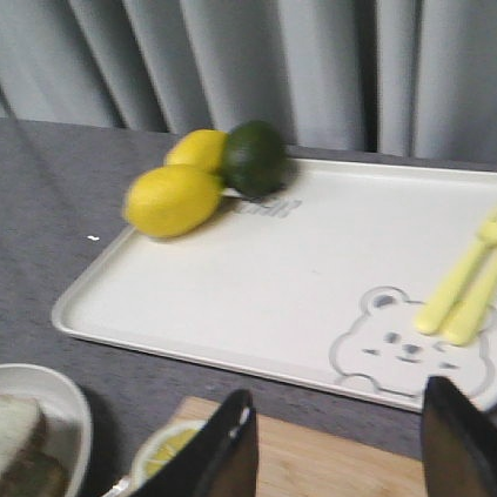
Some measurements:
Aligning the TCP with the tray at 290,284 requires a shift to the left.
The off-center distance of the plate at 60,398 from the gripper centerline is 19.5cm left.
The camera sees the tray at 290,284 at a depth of 48.3cm.
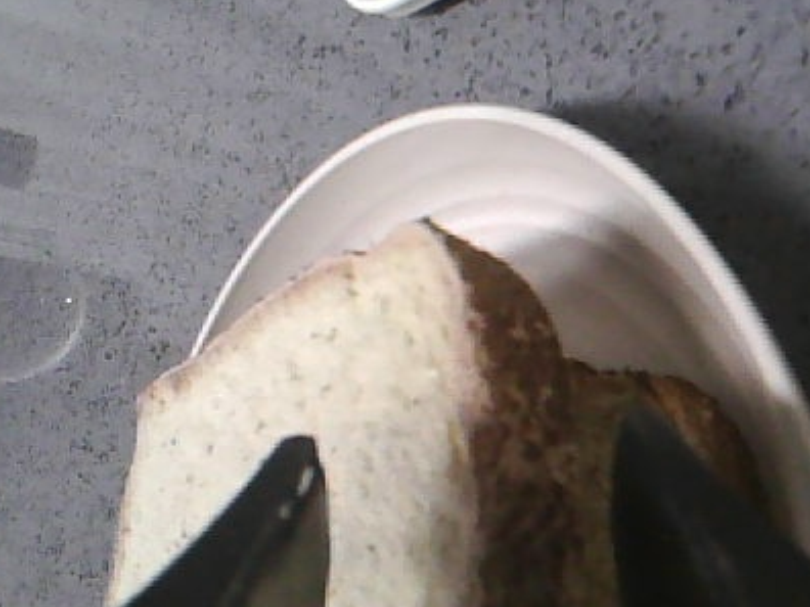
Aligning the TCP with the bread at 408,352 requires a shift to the left.
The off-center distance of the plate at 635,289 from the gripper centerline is 2.7cm right.
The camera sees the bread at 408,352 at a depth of 15.0cm.
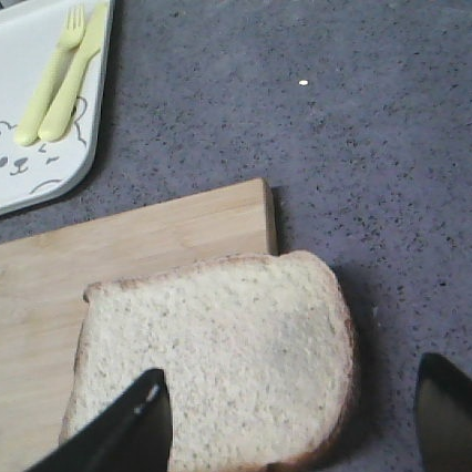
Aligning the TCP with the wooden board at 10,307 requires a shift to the left.
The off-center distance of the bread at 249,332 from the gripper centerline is 2.1cm left.
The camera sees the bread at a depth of 24.9cm.
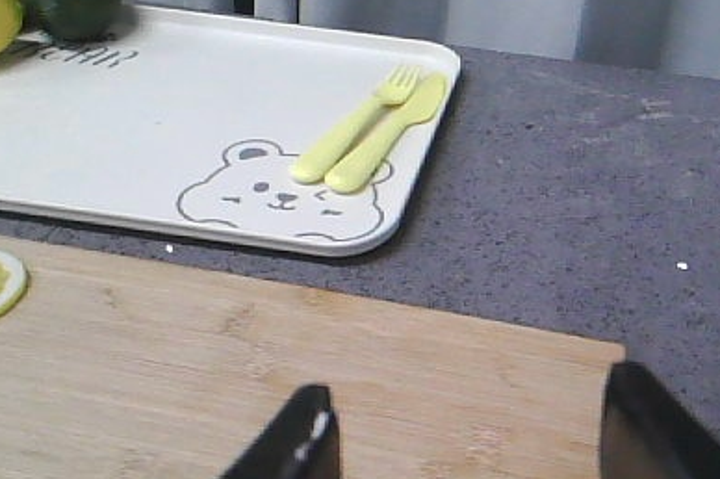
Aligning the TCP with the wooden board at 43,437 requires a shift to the left.
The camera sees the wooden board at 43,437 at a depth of 34.7cm.
